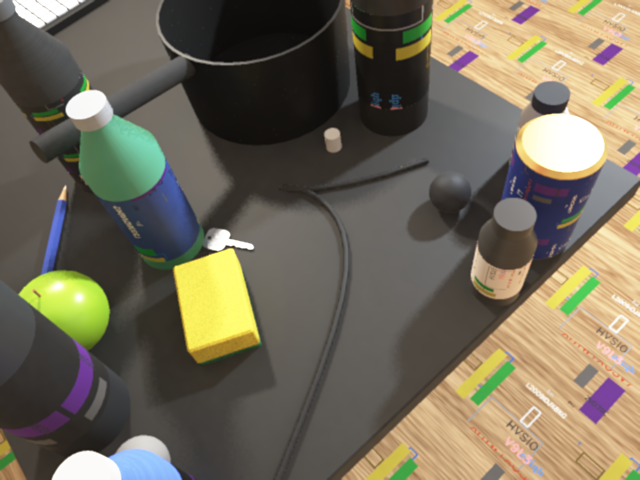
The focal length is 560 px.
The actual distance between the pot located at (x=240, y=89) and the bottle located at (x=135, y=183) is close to 16.6 cm.
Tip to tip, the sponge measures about 9.2 cm.
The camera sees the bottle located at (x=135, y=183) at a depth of 44.9 cm.
